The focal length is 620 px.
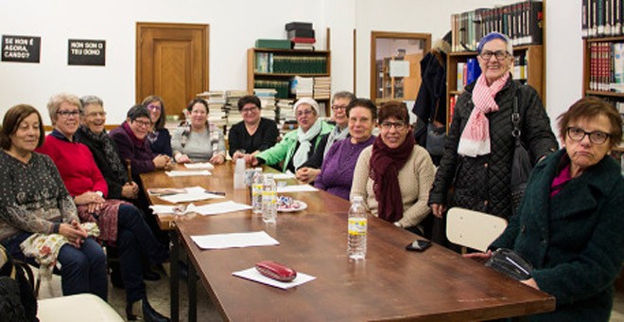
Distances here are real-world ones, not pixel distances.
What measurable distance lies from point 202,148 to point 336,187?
6.45ft

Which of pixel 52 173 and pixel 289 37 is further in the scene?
pixel 289 37

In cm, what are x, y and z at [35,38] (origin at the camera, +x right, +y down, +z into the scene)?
(-321, -142, 721)

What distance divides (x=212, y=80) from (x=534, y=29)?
4311mm

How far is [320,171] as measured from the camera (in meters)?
4.33

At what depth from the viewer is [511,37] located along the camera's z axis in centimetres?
516

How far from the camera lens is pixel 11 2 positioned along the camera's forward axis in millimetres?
7141

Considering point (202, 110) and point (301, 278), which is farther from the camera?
point (202, 110)

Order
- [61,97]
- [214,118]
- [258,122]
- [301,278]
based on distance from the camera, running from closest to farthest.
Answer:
[301,278], [61,97], [258,122], [214,118]

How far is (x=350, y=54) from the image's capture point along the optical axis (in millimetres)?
8242

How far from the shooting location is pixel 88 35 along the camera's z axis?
741 centimetres

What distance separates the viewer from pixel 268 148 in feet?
18.9

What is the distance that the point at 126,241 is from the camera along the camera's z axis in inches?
145

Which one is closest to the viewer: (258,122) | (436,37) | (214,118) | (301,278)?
(301,278)

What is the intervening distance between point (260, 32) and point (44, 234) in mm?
5335

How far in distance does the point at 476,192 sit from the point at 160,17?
5.61 metres

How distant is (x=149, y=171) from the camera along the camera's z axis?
4.85m

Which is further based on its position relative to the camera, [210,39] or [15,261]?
[210,39]

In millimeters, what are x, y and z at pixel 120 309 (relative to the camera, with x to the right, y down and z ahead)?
(-1190, 919, 3861)

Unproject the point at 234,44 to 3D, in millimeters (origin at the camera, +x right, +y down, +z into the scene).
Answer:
(-990, -1499, 7980)

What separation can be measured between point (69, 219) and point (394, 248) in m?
1.94

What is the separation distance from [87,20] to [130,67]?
725 millimetres

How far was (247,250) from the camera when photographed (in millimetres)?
2275
